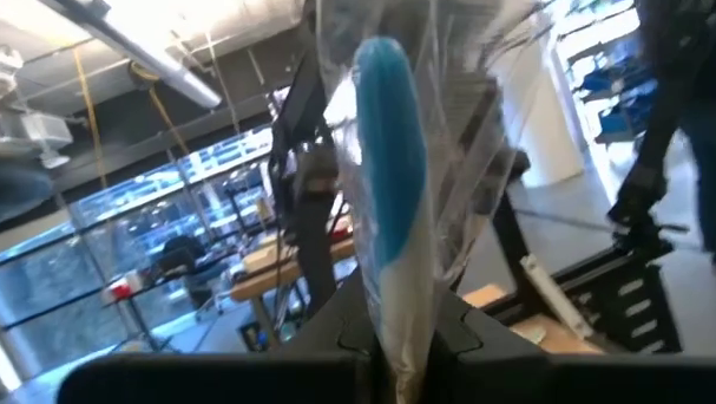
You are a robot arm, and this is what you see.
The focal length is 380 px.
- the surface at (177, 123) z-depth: 4.2 m
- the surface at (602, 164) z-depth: 4.1 m
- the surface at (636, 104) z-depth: 3.8 m
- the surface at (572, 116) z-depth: 4.3 m
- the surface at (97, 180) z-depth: 4.2 m
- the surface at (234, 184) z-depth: 4.2 m
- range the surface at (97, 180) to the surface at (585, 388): 5.1 m
